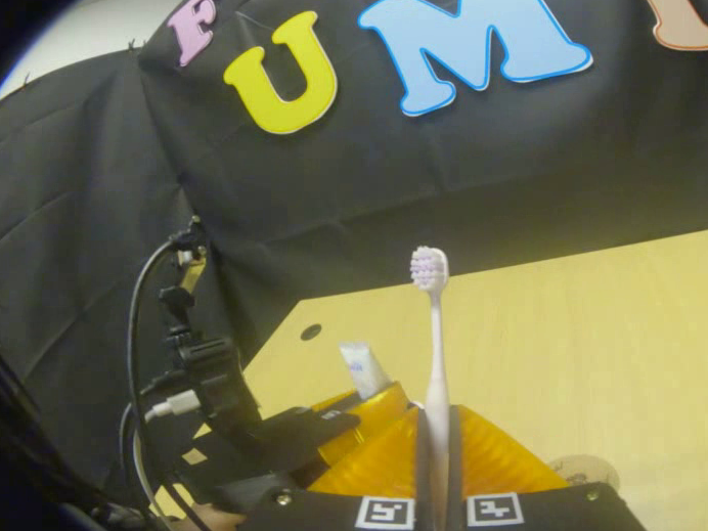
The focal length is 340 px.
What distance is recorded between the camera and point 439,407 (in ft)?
0.410

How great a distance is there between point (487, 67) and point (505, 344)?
0.521 metres

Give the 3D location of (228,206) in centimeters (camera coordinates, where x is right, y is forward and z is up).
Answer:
(-40.8, 101.9, 22.0)

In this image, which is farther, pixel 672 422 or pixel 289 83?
pixel 289 83

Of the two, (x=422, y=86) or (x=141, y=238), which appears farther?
(x=141, y=238)

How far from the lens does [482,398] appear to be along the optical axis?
0.381 m

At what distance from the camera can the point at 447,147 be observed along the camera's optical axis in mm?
593

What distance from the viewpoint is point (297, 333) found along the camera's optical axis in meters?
0.838

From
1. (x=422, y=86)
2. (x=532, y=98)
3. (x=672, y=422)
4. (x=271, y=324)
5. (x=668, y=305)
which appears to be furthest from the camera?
(x=271, y=324)

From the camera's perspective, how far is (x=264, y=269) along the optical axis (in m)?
1.107

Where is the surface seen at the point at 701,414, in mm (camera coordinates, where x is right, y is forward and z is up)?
(341, 165, -166)

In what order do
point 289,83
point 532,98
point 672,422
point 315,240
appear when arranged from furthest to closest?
point 315,240 > point 289,83 > point 532,98 > point 672,422

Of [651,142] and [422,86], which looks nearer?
[651,142]

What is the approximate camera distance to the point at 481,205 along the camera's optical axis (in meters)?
0.615

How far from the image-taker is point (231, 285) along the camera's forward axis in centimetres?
123.9

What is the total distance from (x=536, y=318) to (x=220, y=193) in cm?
96.6

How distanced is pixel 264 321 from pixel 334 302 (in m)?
0.522

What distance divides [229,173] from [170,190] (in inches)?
11.29

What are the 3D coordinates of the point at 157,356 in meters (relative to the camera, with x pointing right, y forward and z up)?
(-0.768, 1.067, -0.350)

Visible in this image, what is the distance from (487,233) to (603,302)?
294 millimetres

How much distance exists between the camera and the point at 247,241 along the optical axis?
3.510ft

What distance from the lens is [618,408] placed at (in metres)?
0.249

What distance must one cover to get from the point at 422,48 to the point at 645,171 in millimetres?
463
